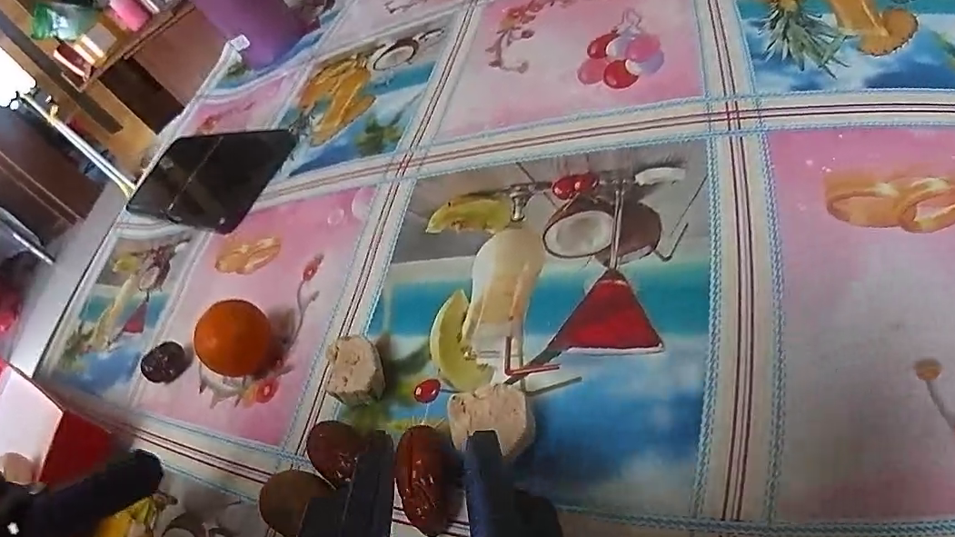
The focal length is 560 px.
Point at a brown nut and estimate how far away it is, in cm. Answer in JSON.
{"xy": [333, 444], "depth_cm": 16.9}
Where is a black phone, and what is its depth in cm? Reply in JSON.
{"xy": [207, 182], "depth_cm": 34.5}
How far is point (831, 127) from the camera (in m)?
0.148
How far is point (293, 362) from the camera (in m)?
0.225
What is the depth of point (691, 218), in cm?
16.3
